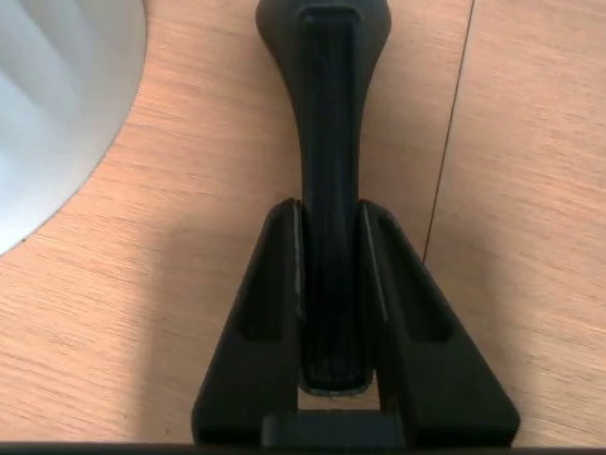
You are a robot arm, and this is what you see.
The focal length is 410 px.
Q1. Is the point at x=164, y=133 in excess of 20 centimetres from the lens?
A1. No

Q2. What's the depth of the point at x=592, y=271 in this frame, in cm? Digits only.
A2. 14.4

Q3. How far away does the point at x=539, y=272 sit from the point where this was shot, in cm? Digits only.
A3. 14.6

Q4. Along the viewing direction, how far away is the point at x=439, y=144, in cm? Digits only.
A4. 15.2

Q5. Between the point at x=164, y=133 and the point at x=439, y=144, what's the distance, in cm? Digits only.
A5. 10.2

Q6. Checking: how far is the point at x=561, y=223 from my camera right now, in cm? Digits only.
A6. 14.8

